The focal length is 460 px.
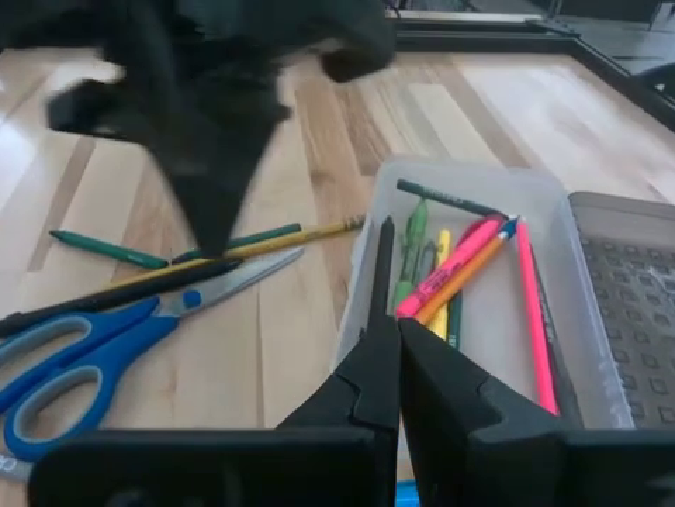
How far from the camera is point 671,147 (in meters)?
0.460

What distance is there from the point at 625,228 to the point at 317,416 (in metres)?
0.355

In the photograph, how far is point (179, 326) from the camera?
26.4 centimetres

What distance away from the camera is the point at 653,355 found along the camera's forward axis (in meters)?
0.257

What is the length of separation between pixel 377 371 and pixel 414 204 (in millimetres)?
286

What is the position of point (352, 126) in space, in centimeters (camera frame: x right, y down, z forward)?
(1.5, -12.5, 45.0)

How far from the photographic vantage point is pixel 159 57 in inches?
7.59

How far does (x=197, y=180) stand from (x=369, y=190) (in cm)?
18.2

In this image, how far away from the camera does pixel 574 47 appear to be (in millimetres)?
637

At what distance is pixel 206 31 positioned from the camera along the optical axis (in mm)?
191

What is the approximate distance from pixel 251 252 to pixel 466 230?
0.501 feet

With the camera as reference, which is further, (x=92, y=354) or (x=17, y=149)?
(x=17, y=149)

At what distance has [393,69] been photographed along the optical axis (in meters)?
0.561

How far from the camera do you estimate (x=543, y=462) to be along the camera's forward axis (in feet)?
0.128

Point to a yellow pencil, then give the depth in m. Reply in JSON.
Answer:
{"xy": [281, 241], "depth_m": 0.314}

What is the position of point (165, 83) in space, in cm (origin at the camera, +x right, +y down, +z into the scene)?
(-7.4, -7.3, 19.8)

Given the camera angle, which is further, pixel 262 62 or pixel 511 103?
pixel 511 103
